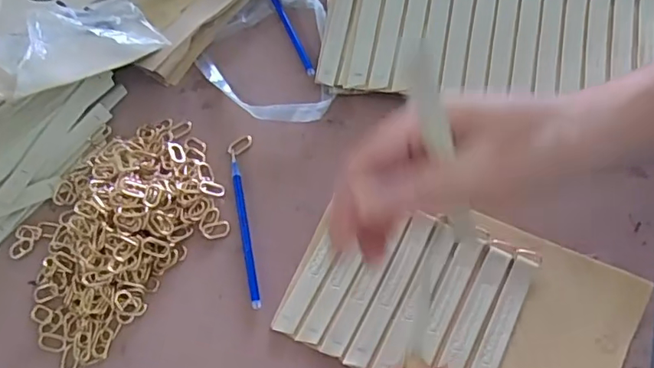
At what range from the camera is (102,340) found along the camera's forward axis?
32.7 cm

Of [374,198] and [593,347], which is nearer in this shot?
[374,198]

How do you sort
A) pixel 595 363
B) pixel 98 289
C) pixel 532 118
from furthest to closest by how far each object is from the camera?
pixel 98 289, pixel 595 363, pixel 532 118

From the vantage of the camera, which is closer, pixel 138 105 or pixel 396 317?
pixel 396 317

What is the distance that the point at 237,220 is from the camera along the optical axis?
0.35m

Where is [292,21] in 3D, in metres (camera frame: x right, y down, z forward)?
(-0.027, -0.125, 0.415)

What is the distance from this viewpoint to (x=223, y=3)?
0.42 meters

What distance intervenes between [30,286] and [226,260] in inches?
4.96

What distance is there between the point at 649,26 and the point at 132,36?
0.36m

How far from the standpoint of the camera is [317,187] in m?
0.36

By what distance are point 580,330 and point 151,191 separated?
271 mm

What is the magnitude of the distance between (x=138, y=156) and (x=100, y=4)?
0.13 m

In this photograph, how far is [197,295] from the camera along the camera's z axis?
0.34 meters

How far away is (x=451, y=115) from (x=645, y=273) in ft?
0.56

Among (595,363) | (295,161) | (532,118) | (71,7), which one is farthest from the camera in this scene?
(71,7)

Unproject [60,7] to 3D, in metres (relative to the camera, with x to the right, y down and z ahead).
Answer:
(-0.201, -0.133, 0.408)

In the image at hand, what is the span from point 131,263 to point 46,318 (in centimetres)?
6.3

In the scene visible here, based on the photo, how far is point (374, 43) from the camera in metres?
0.37

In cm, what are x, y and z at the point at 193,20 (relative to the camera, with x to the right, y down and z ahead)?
(-10.2, -12.5, 41.3)

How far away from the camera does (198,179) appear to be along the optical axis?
36.2 cm

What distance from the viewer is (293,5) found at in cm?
42.2

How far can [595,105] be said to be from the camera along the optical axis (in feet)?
0.79
